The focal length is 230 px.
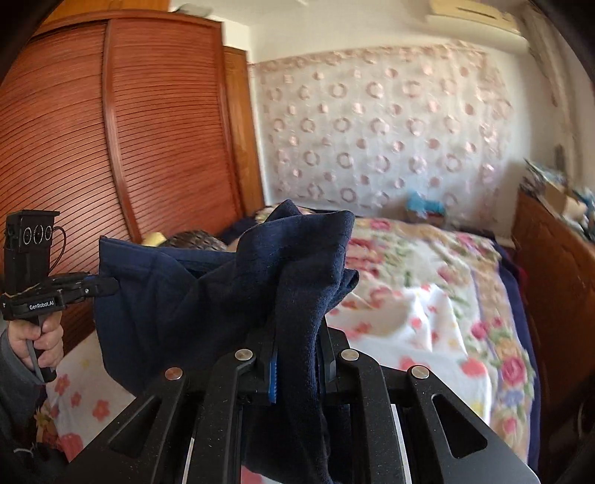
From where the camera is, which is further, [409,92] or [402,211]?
[402,211]

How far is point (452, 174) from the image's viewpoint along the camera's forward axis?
1.470 metres

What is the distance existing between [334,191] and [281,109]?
93.1 cm

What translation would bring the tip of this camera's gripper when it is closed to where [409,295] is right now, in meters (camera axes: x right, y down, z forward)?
(0.409, 0.121, 0.655)

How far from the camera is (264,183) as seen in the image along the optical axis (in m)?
2.352

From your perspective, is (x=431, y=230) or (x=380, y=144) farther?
(x=380, y=144)

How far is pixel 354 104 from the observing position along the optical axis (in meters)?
1.564

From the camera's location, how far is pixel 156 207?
0.884 metres

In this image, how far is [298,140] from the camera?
1945mm

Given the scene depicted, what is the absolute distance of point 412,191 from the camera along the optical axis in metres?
1.710

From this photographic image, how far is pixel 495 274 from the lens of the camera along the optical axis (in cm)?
82.4

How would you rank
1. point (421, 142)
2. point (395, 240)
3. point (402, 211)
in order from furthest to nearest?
point (402, 211), point (421, 142), point (395, 240)

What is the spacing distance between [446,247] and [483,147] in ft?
3.330

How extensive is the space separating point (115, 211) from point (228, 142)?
747 mm

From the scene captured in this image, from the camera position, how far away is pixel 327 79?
1.534 metres

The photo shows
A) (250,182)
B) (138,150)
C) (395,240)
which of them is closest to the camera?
(138,150)

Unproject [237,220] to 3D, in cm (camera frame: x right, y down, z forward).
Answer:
(-38.8, -20.6, 141.5)

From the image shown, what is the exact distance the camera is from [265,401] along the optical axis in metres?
0.068

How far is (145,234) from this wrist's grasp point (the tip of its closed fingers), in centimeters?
99.8

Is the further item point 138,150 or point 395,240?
point 395,240

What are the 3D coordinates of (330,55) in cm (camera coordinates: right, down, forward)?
(26.7, -165.2, 139.9)

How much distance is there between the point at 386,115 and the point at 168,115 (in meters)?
1.538

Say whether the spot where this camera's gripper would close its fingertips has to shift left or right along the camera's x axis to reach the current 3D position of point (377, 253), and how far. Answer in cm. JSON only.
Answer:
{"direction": "right", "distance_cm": 38.4}

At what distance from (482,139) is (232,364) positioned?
6.689 ft

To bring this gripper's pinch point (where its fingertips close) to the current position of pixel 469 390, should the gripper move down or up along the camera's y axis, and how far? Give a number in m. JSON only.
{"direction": "down", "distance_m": 0.347}

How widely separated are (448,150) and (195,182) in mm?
1777

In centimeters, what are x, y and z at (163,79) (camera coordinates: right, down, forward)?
(-61.3, -78.6, 69.0)
